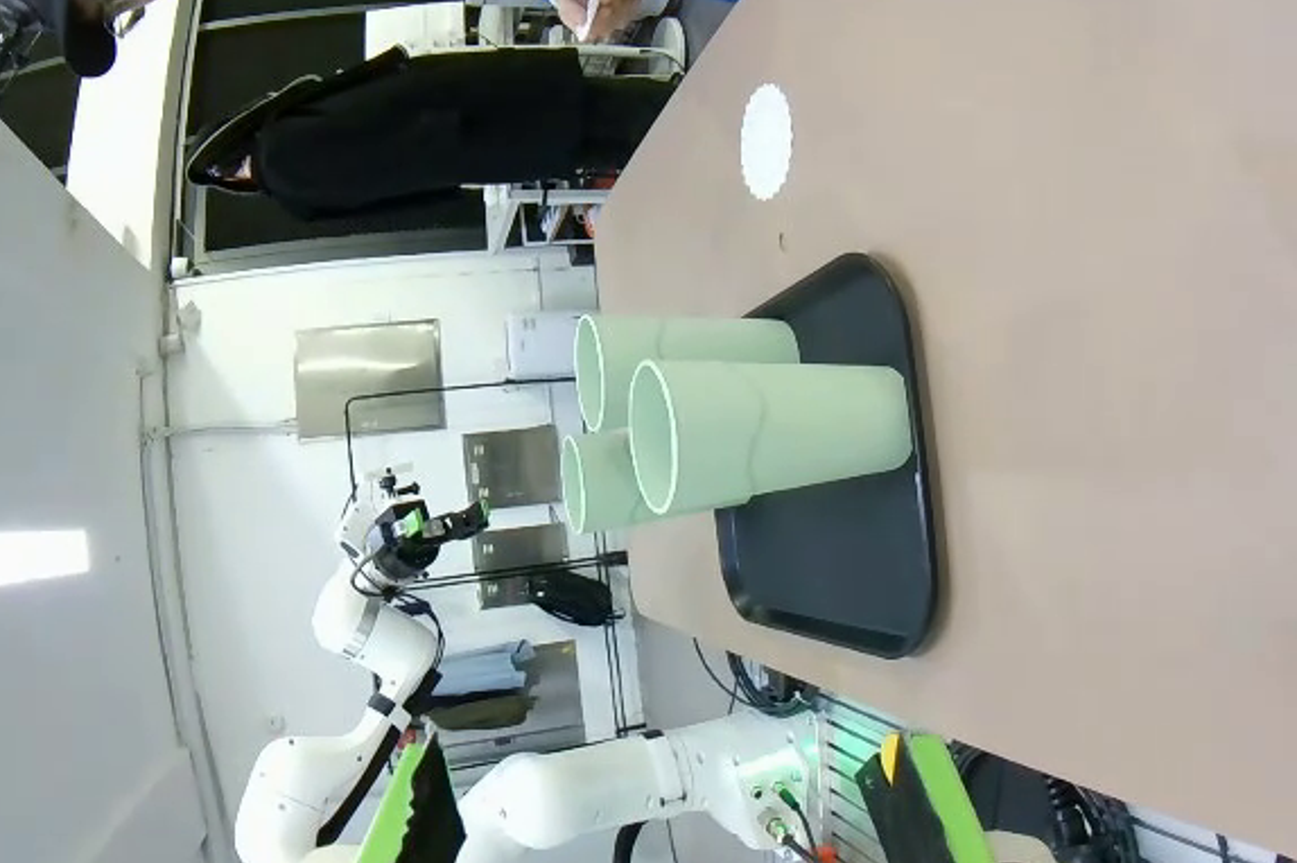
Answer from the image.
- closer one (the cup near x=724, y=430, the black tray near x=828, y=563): the cup
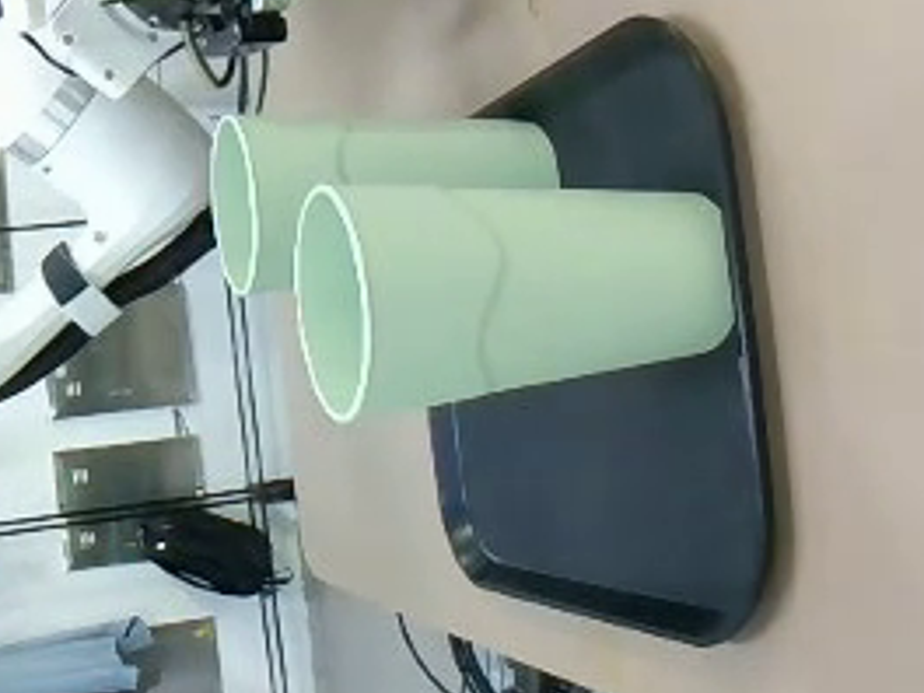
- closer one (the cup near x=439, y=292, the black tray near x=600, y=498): the cup
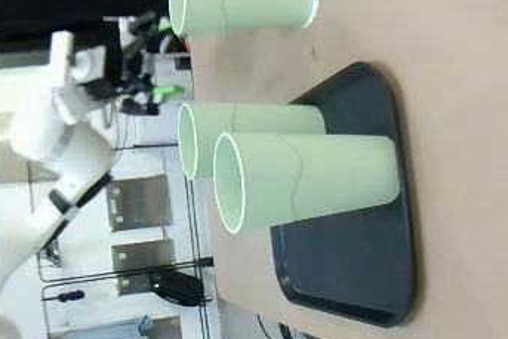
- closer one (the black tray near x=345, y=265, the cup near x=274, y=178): the cup
